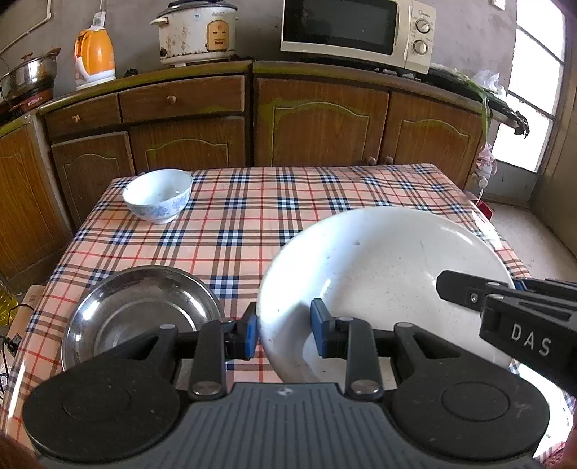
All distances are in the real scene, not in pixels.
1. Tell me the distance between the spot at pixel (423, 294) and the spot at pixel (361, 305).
0.046 meters
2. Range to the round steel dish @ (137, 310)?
0.310 meters
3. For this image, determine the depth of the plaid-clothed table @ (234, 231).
0.445 meters
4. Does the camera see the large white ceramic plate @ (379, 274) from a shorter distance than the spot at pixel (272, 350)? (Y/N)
N
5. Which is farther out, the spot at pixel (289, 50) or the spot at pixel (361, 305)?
The spot at pixel (289, 50)
